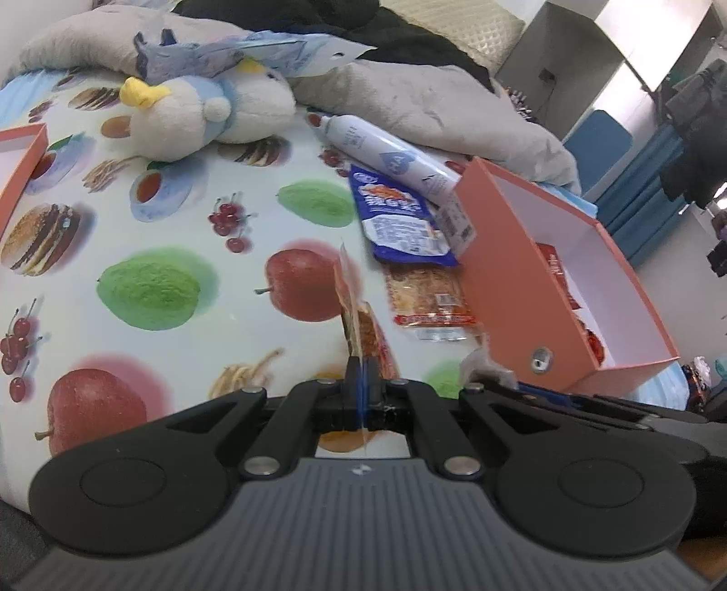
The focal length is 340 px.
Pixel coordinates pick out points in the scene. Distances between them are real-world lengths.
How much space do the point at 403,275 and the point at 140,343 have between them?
0.916ft

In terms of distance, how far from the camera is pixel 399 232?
401 mm

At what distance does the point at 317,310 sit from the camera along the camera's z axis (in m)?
0.31

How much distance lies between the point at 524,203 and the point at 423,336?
29.9cm

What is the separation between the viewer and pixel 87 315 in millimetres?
203

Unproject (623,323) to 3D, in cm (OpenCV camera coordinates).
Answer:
(45.6, 6.6, 46.5)

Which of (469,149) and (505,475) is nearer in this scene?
(505,475)

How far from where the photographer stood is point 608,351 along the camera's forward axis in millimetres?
484

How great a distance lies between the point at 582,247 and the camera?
565mm

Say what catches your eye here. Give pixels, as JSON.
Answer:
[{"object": "flat red snack packet", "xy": [349, 309]}]

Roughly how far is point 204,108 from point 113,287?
0.21m

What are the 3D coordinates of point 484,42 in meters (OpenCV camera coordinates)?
(0.729, -1.471, 1.573)

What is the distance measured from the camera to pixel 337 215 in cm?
40.3

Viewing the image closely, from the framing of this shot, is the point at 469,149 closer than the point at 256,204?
No

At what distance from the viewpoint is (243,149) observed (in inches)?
16.14

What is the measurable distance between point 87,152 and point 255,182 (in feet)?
0.77

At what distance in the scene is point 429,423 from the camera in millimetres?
78

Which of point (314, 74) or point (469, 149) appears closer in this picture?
point (314, 74)
